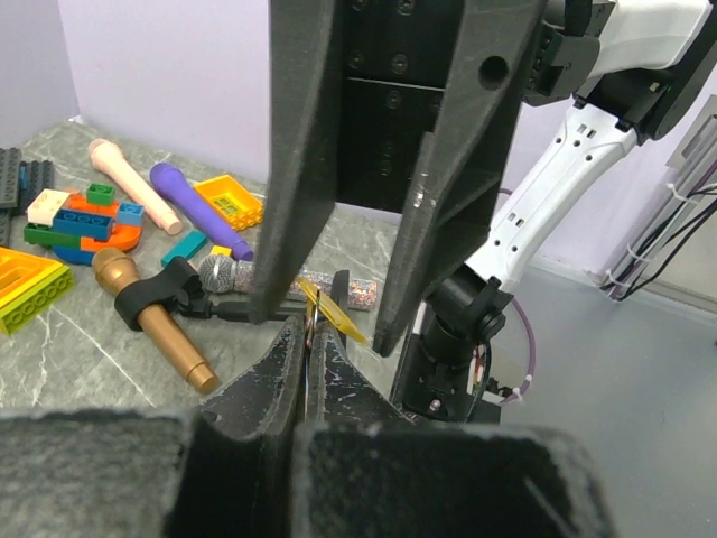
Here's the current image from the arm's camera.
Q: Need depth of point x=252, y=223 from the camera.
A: Approximately 73.3 centimetres.
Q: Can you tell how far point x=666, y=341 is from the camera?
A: Approximately 73.8 centimetres.
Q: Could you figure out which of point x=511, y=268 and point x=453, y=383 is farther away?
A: Point x=453, y=383.
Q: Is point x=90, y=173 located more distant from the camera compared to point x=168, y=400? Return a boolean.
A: True
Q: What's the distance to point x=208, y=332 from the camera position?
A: Approximately 57.5 centimetres.
